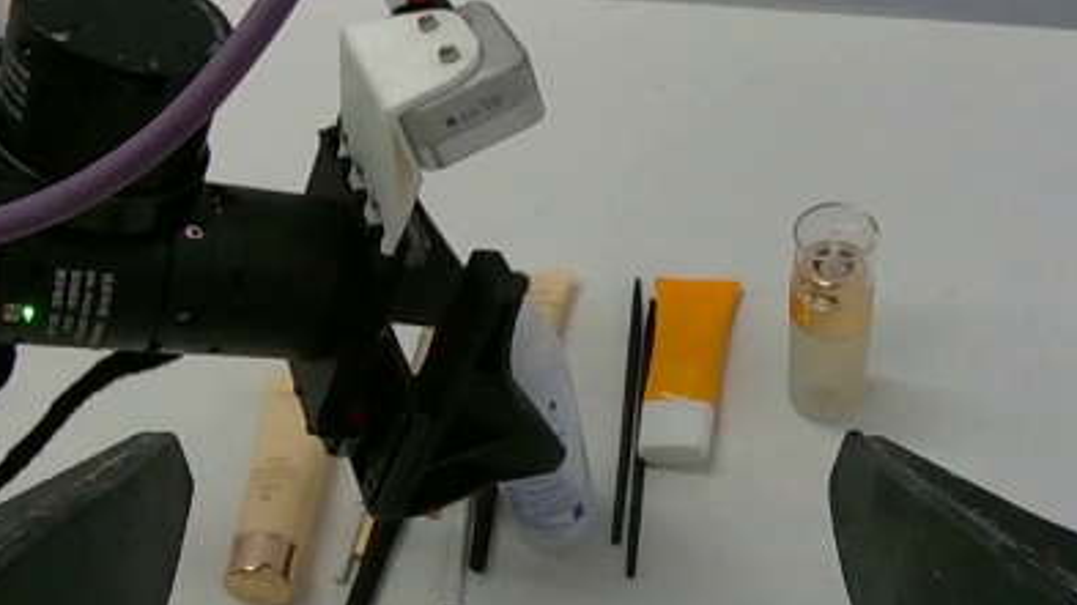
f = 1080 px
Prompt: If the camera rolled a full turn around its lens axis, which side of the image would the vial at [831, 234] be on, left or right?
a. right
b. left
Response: a.

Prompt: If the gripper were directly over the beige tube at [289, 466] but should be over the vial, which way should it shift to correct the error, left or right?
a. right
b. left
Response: a.

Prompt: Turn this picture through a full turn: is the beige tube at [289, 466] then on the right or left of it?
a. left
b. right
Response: a.

